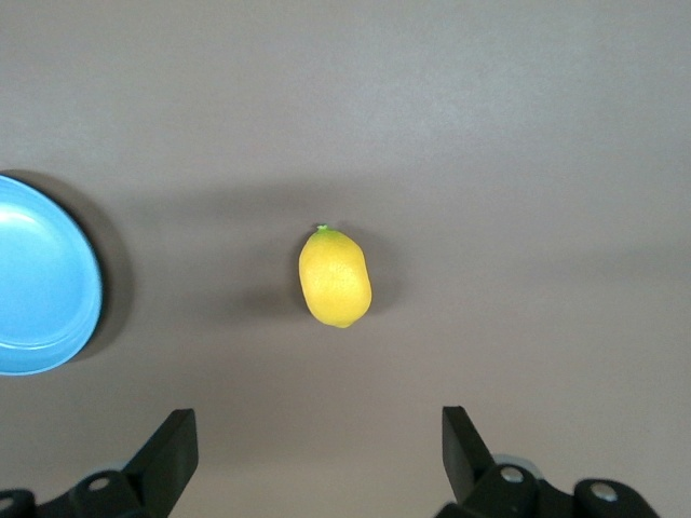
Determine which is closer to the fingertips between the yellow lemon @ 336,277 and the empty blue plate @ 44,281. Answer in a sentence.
Given the yellow lemon @ 336,277 and the empty blue plate @ 44,281, the closer one to the gripper is the yellow lemon.
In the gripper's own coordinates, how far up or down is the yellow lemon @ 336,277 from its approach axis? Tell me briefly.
The gripper should go 2.5 cm up.
